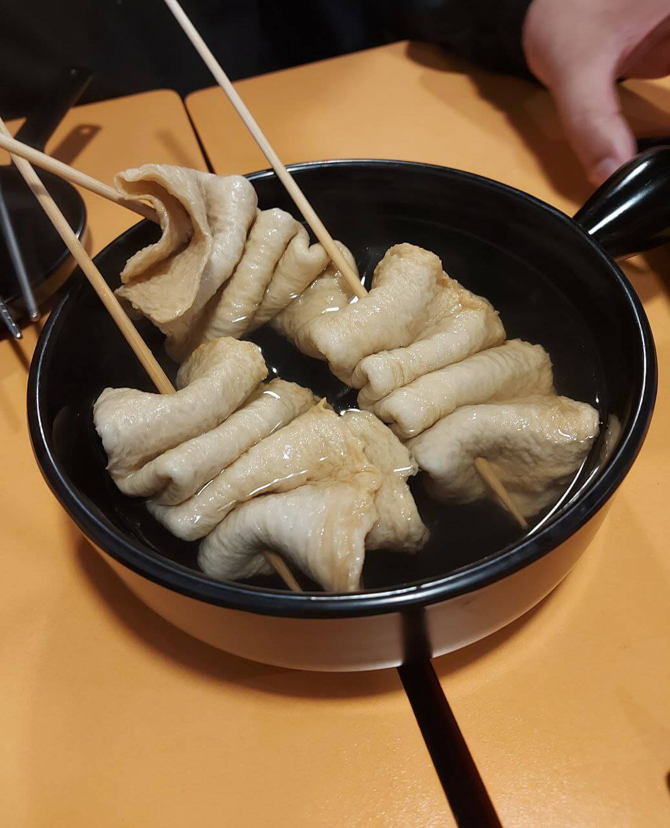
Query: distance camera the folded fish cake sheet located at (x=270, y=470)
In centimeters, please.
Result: about 31.7 cm
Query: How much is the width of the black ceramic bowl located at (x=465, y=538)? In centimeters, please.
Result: about 18.8 cm
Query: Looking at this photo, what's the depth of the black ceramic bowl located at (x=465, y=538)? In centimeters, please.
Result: about 32.0 cm
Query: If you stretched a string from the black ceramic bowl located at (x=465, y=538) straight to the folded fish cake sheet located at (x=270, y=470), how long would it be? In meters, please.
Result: about 0.065 m
